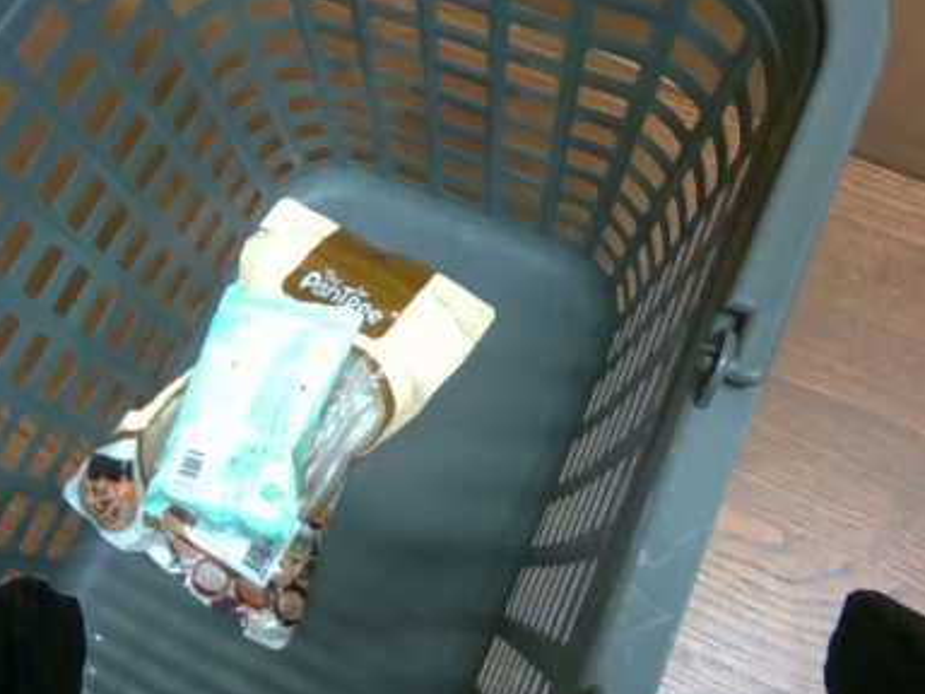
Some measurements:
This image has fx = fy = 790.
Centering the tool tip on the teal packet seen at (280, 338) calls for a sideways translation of 88 millimeters left.
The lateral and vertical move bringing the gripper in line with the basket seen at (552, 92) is 49 millimeters right and 19 millimeters up.
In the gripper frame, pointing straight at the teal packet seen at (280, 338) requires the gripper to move down.
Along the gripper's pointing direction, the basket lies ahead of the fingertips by 304 millimeters.
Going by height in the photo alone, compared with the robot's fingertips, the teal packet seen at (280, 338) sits higher.
